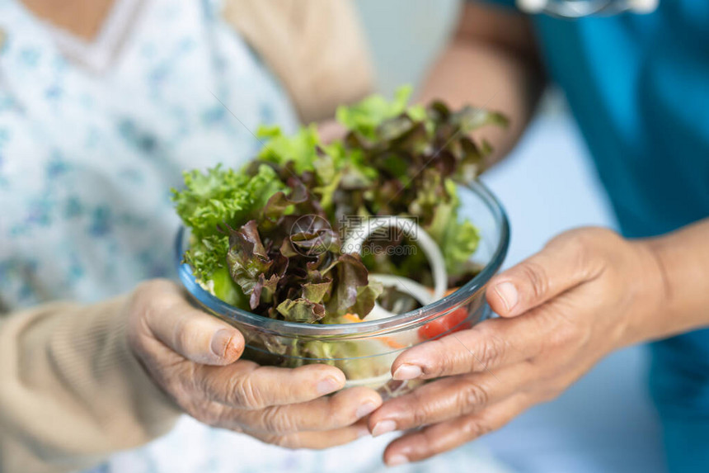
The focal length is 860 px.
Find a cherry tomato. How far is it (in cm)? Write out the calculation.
Location: (444, 324)
Endpoints: (419, 335), (467, 314)
Size in pixels = √((467 - 419)² + (335 - 314)²) = 52 px
True size ≈ 2.6 cm
Depth = focal length · true size / size in pixels = 860 · 2.6 / 52 = 43.0 cm
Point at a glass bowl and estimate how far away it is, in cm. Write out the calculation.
Location: (373, 335)
Endpoints: (245, 347), (500, 266)
Size in pixels = √((500 - 245)² + (347 - 266)²) = 268 px
True size ≈ 12.9 cm
Depth = focal length · true size / size in pixels = 860 · 12.9 / 268 = 41.4 cm
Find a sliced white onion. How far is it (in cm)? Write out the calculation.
Location: (410, 232)
Endpoints: (361, 224), (447, 273)
Size in pixels = √((447 - 361)² + (273 - 224)²) = 99 px
True size ≈ 5.3 cm
Depth = focal length · true size / size in pixels = 860 · 5.3 / 99 = 46.0 cm
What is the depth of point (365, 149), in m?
0.505
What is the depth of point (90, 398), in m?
0.511
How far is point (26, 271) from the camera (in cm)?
62.1
